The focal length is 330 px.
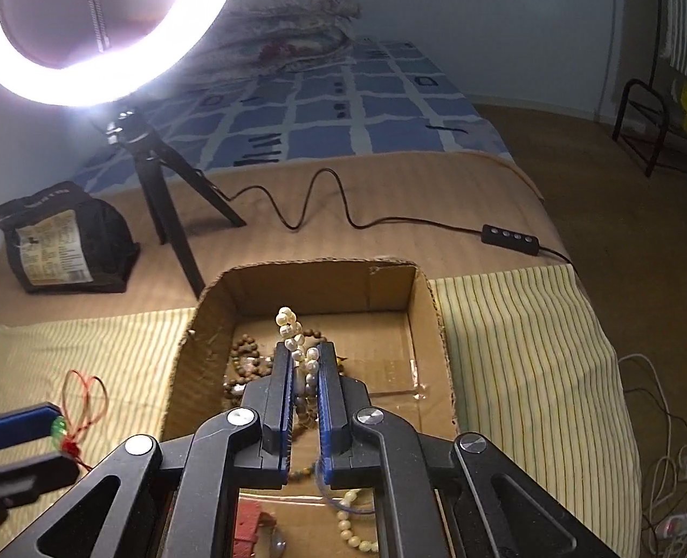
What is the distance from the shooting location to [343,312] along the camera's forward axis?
29.0cm

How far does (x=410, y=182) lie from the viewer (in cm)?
42.2

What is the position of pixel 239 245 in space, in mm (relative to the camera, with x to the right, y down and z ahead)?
(-121, -39, 372)

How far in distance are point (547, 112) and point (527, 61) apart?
29.2 cm

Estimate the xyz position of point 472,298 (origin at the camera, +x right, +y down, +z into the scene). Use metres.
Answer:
(0.120, 0.019, 0.293)

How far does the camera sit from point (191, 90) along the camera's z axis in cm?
86.2

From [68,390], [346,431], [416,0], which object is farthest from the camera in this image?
[416,0]

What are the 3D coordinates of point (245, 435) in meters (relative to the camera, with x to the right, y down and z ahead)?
(-0.023, 0.038, 0.071)

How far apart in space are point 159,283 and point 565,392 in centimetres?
42.8

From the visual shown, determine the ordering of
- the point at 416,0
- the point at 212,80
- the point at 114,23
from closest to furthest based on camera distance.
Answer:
1. the point at 114,23
2. the point at 212,80
3. the point at 416,0

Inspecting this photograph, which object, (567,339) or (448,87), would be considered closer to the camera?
(567,339)

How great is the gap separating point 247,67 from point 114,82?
822 mm

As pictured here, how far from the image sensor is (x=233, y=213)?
381 mm

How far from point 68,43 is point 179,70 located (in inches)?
33.87

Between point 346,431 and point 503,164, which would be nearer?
point 346,431

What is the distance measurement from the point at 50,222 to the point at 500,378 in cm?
51.5

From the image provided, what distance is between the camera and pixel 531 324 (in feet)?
0.877

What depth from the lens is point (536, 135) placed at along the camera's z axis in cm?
115.6

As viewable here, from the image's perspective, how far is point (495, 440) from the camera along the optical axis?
0.210m

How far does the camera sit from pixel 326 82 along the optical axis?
765mm

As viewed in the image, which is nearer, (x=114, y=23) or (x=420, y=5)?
(x=114, y=23)

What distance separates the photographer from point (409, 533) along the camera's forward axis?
0.151ft

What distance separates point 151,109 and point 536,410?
1158 millimetres
